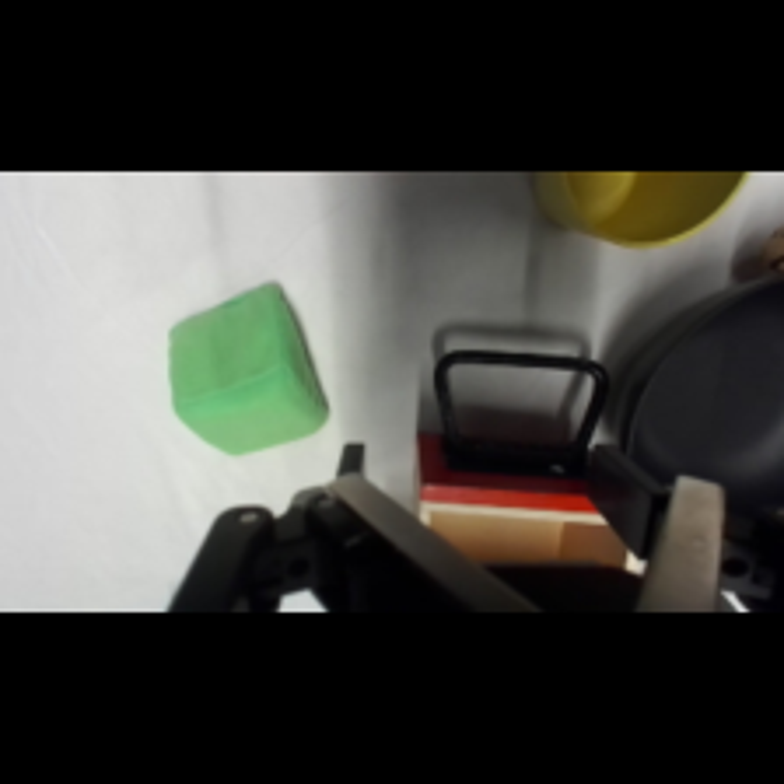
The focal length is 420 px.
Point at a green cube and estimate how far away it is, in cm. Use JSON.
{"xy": [250, 372], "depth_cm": 24.8}
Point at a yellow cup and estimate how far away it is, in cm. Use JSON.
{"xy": [638, 197], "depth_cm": 24.1}
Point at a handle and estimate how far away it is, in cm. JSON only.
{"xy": [519, 407], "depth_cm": 29.4}
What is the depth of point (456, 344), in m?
0.28
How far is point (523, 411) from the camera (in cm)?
29.5
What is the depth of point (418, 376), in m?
0.29
